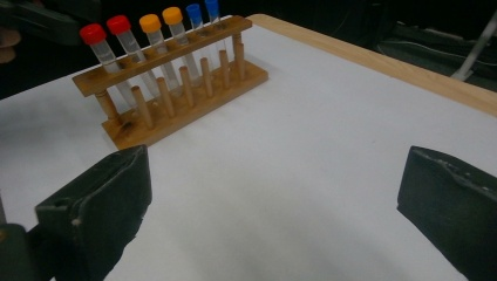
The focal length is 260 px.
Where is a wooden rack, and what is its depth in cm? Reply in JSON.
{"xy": [170, 111], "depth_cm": 32.5}
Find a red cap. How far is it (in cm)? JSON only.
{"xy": [92, 33], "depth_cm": 24.7}
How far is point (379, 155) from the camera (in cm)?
29.0
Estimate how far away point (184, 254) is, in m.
0.222
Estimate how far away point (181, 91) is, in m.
0.361
